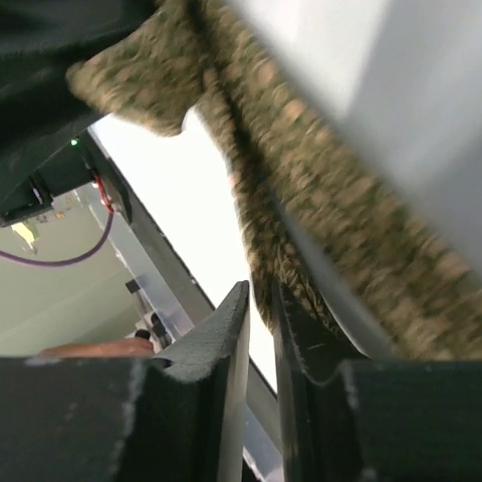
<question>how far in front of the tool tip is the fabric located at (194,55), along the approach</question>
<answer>Something like 56 millimeters.</answer>
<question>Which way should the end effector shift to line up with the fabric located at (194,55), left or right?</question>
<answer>Pretty sure it's left.</answer>
